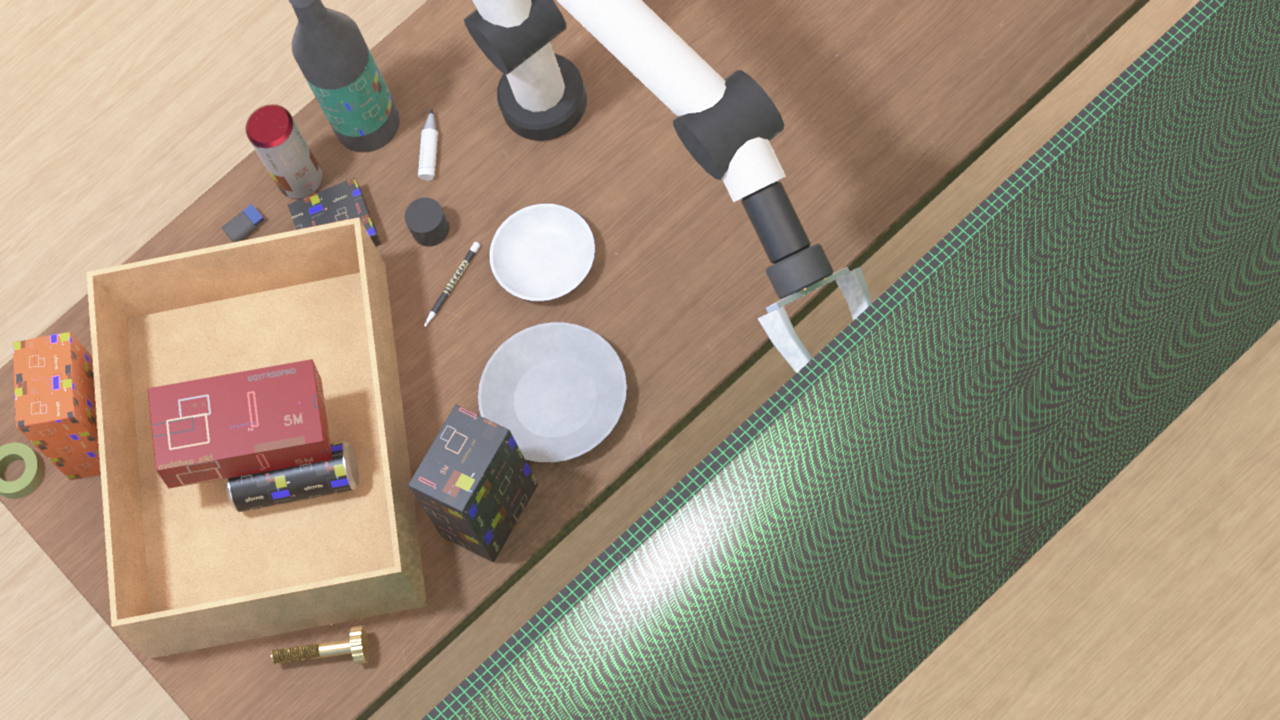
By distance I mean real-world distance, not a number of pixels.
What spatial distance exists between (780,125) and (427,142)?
52.5cm

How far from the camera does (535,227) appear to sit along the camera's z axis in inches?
110.72

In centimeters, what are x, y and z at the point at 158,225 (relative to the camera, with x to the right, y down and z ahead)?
(-71.1, -19.9, 378.0)

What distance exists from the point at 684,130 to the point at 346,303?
51.8 cm

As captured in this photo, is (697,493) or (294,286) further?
(294,286)

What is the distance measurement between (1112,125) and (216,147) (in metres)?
1.770

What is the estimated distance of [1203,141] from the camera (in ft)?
8.725

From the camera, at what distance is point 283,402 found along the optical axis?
265.3 cm

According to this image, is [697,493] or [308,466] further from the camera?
[308,466]

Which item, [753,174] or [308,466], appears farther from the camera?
[308,466]

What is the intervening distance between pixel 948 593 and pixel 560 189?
777 millimetres

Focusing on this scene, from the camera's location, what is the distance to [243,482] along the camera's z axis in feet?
8.833

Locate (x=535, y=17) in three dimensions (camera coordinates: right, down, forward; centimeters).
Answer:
(-10.9, -35.8, 267.9)

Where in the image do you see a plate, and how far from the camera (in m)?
(554, 390), 2.739 m

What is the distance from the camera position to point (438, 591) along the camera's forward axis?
2675 millimetres

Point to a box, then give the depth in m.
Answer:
(474, 483), 2.536 m

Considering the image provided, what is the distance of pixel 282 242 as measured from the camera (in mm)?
2732

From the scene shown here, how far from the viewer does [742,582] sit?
257.3 cm

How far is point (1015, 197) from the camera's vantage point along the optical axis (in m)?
2.361
